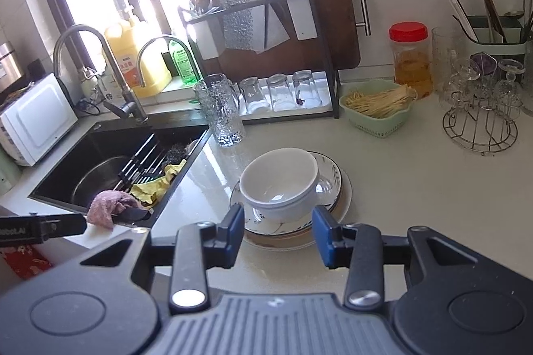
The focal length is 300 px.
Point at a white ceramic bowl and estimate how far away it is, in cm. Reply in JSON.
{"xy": [278, 183], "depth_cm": 47.7}
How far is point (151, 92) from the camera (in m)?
0.984
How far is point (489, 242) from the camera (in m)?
0.330
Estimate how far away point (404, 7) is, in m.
0.621
